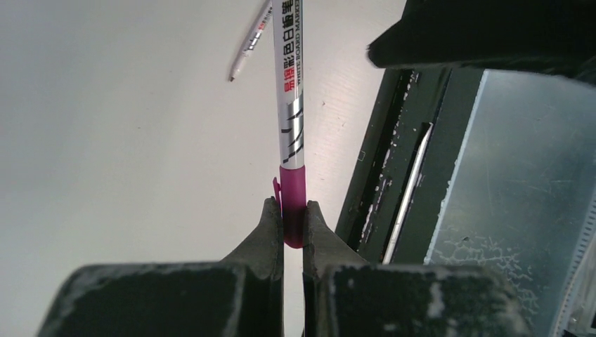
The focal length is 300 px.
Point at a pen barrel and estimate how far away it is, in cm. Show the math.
Position in the image: (292, 177)
Opposite edges: (282, 207), (306, 207)
Apparent span = 306 − 282 = 24 px
Real span ≈ 1.0 cm
Distance from the camera = focal length × real span / apparent span = 300 × 1.0 / 24 = 12.5 cm
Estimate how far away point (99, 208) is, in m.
0.314
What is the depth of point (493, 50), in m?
0.124
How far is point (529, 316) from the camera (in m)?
0.545
